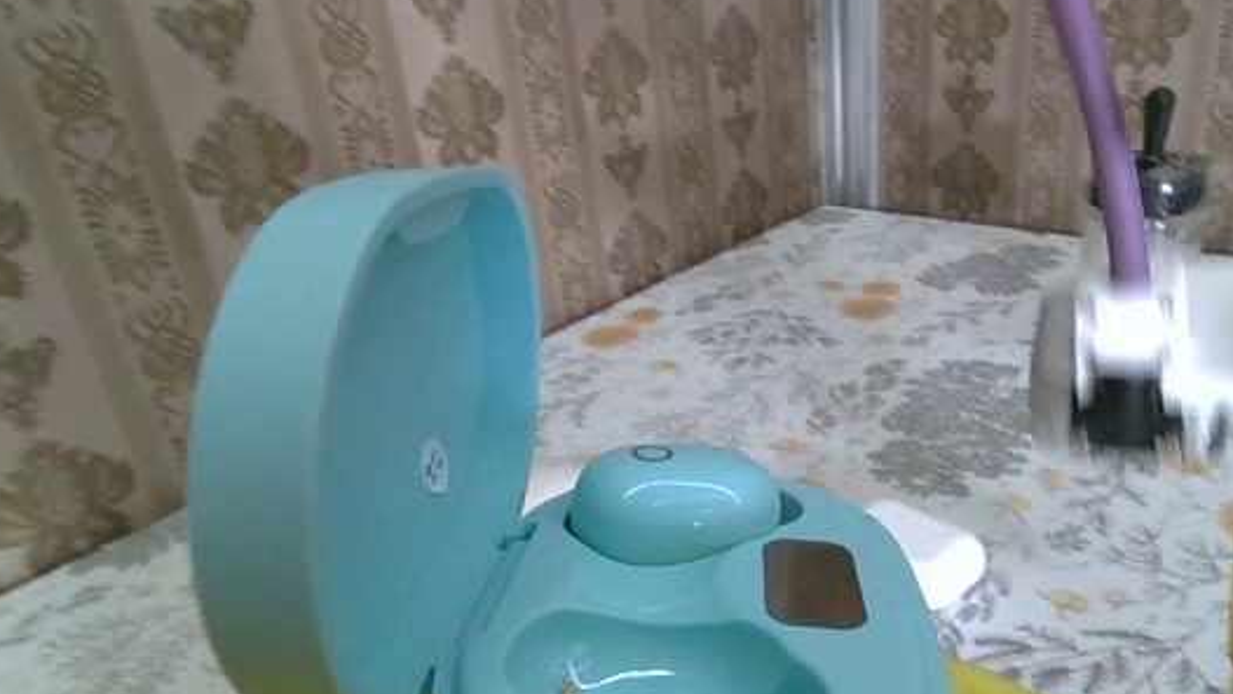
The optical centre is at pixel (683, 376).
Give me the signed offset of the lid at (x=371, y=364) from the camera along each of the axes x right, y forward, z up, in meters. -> (-0.025, 0.072, 0.001)
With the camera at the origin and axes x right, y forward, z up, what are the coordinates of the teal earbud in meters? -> (-0.003, 0.085, -0.012)
